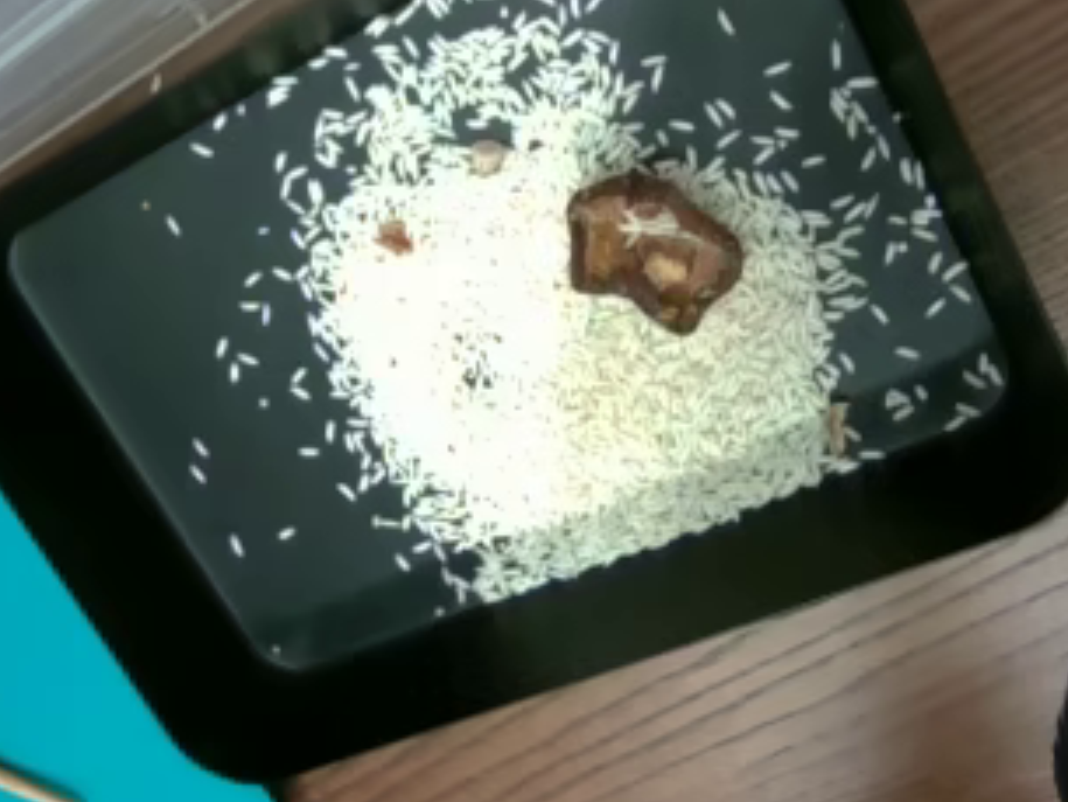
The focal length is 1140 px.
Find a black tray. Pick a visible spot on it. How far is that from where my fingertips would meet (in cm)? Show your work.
Where the fingertips would meet: pixel (509, 693), depth: about 9.5 cm
Black tray: pixel (267, 712), depth: about 35.9 cm
Ahead = object depth - fingertip depth = 35.9 - 9.5 = 26.4 cm
Right of the fingertips: about -7.7 cm
Down from the fingertips: about 10.4 cm
Distance = sqrt(ahead^2 + right^2 + down^2) = sqrt(26.4^2 + (-7.7)^2 + 10.4^2) = 29.4 cm
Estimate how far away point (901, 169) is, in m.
0.28
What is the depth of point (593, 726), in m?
0.36
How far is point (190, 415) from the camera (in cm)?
34.7
